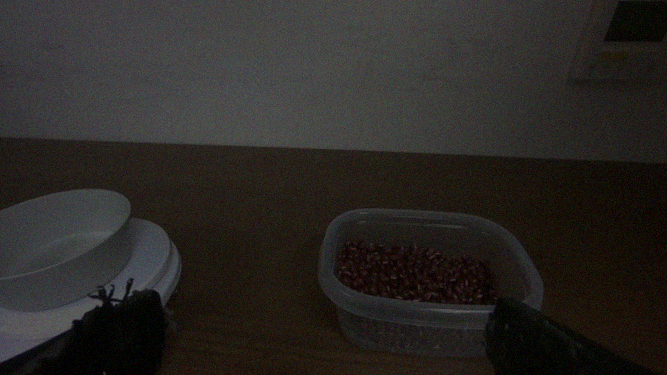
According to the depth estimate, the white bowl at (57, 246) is 12.4 in from the camera.
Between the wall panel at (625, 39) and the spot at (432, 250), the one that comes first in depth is the spot at (432, 250).
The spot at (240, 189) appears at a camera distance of 19.6 in.
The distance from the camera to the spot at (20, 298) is 9.4 in.
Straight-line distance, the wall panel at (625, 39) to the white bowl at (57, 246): 29.7 in.
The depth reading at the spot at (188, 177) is 20.9 in.
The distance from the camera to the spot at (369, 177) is 21.0 in.
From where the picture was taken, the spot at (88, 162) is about 22.8 in away.
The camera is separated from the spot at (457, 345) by 9.9 in.
